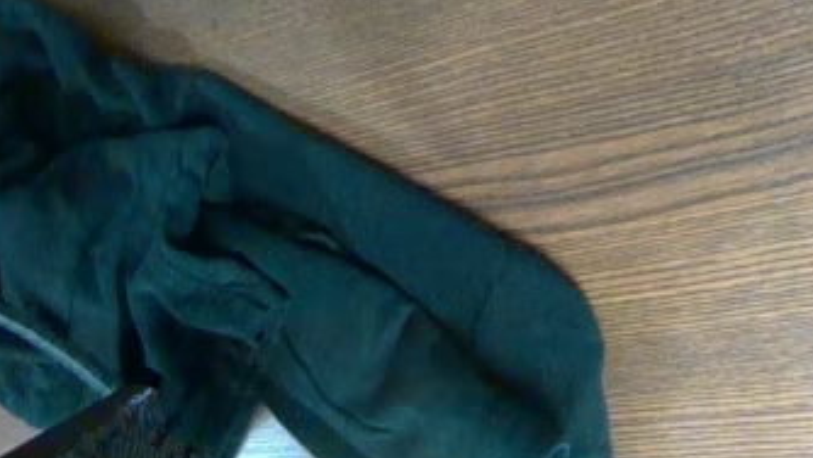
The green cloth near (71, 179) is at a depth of 338 millimeters.
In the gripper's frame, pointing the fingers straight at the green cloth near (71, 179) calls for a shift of 183 millimeters left and 84 millimeters down.
